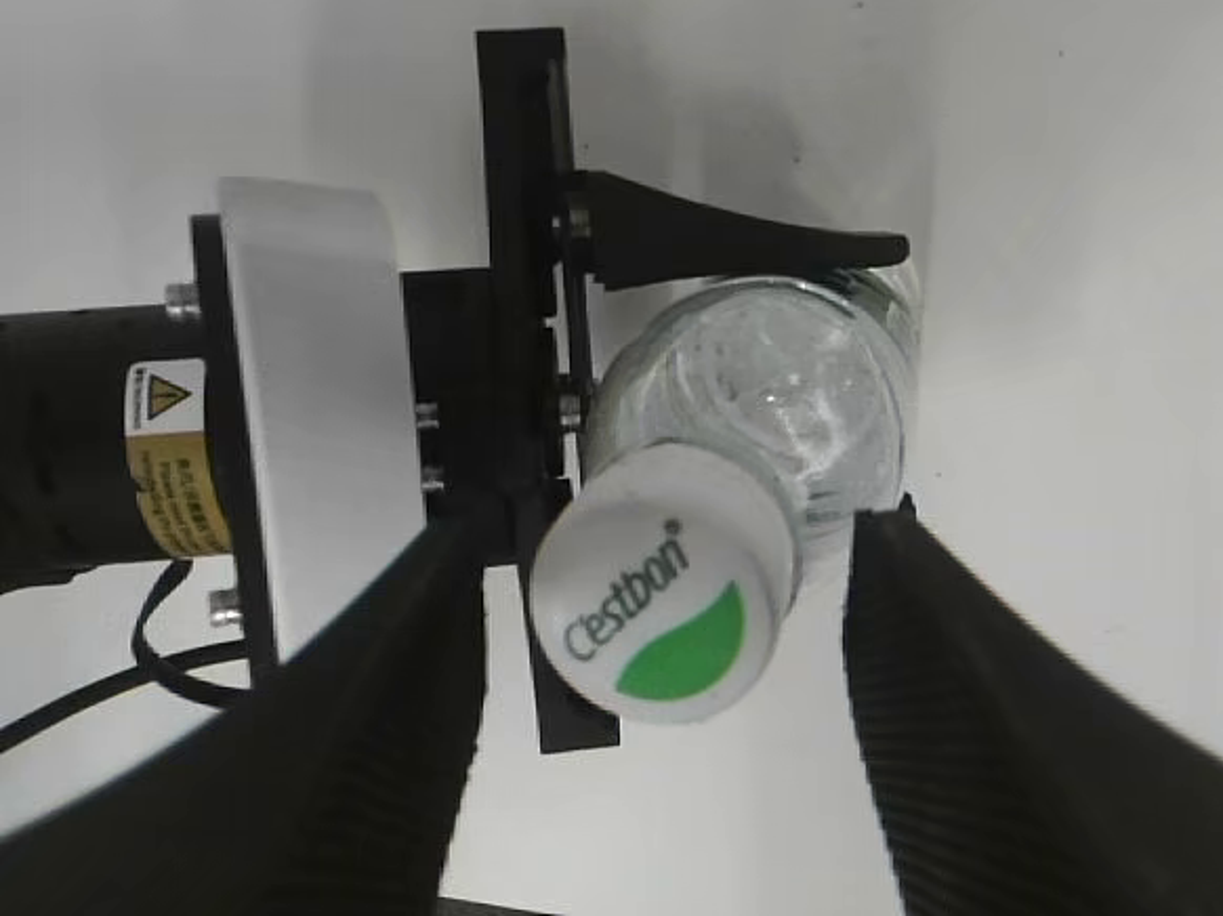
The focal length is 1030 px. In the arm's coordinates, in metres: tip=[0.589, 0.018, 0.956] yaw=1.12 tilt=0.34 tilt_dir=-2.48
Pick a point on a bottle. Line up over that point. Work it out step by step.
Bottle: at (749, 423)
Where the gripper would land: (668, 590)
Error right in the image ~ -0.002 m
Error up in the image ~ 0.002 m
Image right, in the arm's axes = (cos(yaw), sin(yaw)) = (cos(1.12), sin(1.12)) = (0.436, 0.900)
Image up, in the arm's axes = (-sin(yaw), cos(yaw)) = (-0.900, 0.436)
Move = error right * image right + error up * image up = -0.002 * (0.436, 0.900) + 0.002 * (-0.900, 0.436) = (-0.003, -0.001) m
Target = tip + move = (0.589, 0.018) + (-0.003, -0.001) = (0.586, 0.017) m
Length of the move = sqrt((-0.003)**2 + (-0.001)**2) = 0.003 m
Lined up before the move (within 0.02 m)? 0.003 < 0.02, so yes
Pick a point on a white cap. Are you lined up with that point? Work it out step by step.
White cap: at (665, 570)
Where the gripper would land: (668, 590)
Error right in the image ~ 0.001 m
Error up in the image ~ 0.005 m
Image right, in the arm's axes = (cos(yaw), sin(yaw)) = (cos(1.12), sin(1.12)) = (0.436, 0.900)
Image up, in the arm's axes = (-sin(yaw), cos(yaw)) = (-0.900, 0.436)
Move = error right * image right + error up * image up = 0.001 * (0.436, 0.900) + 0.005 * (-0.900, 0.436) = (-0.004, 0.003) m
Target = tip + move = (0.589, 0.018) + (-0.004, 0.003) = (0.585, 0.021) m
Length of the move = sqrt((-0.004)**2 + 0.003**2) = 0.005 m
Lined up (within 0.02 m)? 0.005 < 0.02, so yes
